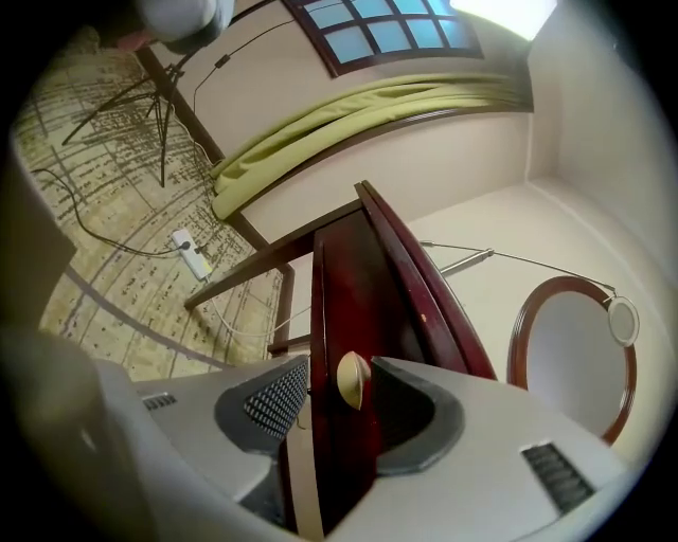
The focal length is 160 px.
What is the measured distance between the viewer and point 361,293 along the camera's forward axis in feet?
0.490

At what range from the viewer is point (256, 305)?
0.864m

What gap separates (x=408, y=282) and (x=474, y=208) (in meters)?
1.209

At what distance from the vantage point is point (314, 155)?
66.0cm

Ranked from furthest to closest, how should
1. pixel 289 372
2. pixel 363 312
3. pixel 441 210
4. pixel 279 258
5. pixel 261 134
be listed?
pixel 441 210 > pixel 261 134 > pixel 279 258 > pixel 363 312 > pixel 289 372

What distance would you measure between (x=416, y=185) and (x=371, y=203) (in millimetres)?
865

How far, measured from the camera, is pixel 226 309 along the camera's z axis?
0.664 m

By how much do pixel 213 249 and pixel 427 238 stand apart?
1179 mm

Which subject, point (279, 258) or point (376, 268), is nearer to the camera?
point (376, 268)

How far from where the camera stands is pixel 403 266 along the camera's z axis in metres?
0.128

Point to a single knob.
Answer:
[353, 380]

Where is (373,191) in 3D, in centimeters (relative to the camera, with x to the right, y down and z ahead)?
(5.7, -13.6, 23.8)

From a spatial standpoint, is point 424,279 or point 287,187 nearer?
point 424,279

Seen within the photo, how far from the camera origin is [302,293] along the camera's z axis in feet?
3.459

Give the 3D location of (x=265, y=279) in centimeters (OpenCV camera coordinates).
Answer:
(-48.6, 3.2, 101.6)

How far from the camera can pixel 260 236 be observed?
97.0 cm

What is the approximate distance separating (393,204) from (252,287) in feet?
3.244

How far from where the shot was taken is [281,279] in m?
1.186
